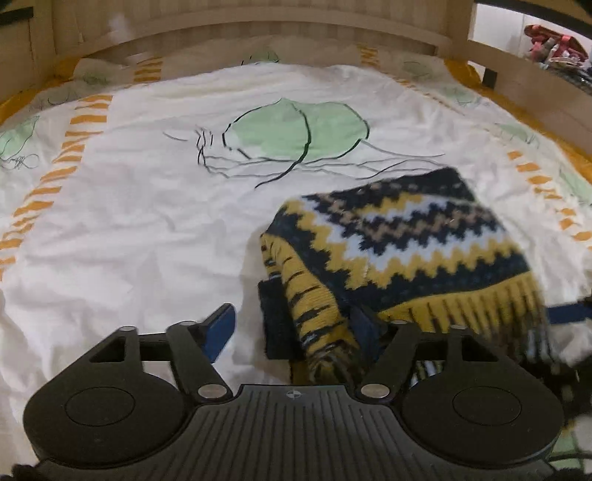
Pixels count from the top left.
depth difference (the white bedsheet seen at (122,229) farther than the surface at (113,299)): 0.06 m.
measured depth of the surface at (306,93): 0.53 m.
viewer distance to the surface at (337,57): 0.81 m.
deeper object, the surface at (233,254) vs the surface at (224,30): The surface at (224,30).
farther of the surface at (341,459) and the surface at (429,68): The surface at (429,68).
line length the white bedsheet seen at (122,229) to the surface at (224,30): 1.03 m.
